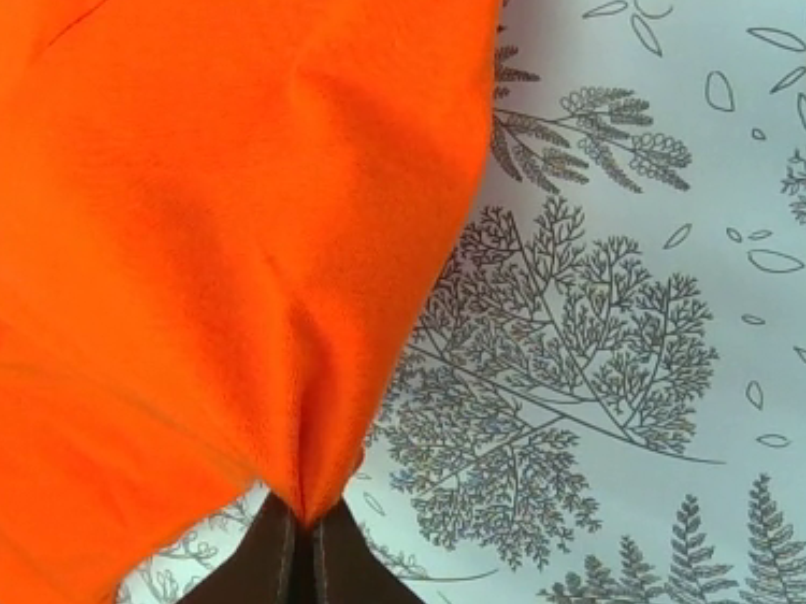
1. How much left-right adjustment before the fingers are lined up with the orange cloth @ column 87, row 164? No need to be exact.
Left by 6 cm.
2. Distance the end effector must still advance to draw even with the orange cloth? No need to be exact.
10 cm.
